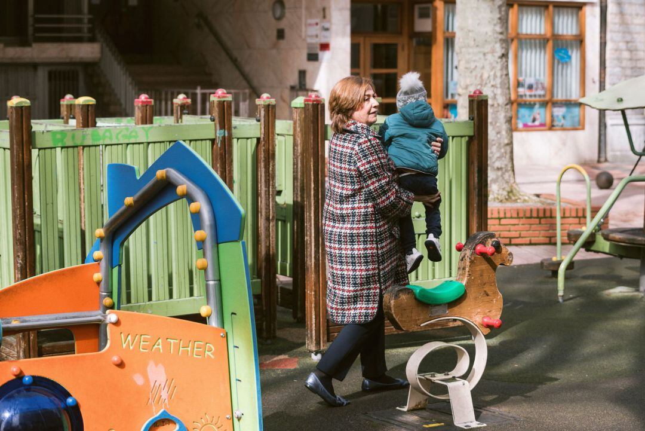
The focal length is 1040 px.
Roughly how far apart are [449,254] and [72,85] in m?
17.0

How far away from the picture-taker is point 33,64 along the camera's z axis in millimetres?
22203

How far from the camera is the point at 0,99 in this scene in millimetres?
21500

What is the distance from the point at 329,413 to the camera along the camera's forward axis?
5.61 m

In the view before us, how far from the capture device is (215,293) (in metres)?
3.94

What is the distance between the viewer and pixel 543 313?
8.21 m

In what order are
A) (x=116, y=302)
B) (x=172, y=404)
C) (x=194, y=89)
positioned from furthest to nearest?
1. (x=194, y=89)
2. (x=116, y=302)
3. (x=172, y=404)

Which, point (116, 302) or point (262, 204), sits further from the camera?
point (262, 204)

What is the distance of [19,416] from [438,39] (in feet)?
57.7

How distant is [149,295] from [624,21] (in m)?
17.5

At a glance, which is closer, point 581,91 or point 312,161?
point 312,161

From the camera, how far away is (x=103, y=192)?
644 cm

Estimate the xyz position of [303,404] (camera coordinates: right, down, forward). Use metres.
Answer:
(-0.11, 1.05, 5.79)

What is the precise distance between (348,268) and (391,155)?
0.72 meters

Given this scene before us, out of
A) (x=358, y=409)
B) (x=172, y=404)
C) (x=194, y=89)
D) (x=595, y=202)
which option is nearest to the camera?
(x=172, y=404)

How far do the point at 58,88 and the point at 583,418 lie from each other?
62.1 ft

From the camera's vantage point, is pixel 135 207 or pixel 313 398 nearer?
pixel 135 207

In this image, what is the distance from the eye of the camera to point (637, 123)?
22.4m

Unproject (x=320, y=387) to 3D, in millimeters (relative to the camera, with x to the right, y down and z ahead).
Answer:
(-11, 930, 5621)

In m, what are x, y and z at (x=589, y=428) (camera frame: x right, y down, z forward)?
(1.37, 1.09, 5.33)

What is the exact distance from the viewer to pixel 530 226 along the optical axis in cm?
1161

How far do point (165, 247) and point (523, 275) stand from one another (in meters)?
4.26

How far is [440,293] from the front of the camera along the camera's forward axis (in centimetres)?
542
